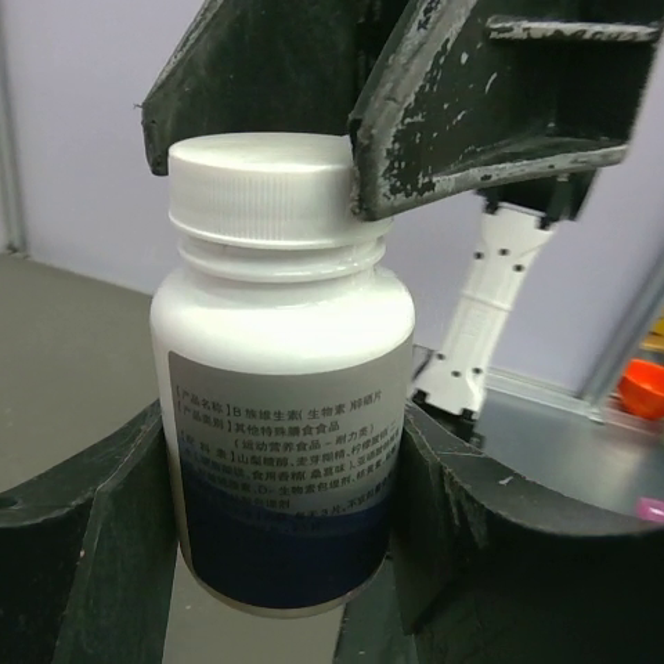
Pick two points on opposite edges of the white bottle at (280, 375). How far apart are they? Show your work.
Actual size ≈ 4.6 cm
Endpoints: (158, 375), (408, 375)
Apparent size = 408 − 158 = 250 px
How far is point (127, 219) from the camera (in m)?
0.912
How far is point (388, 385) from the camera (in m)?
0.095
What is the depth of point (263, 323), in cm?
8.7
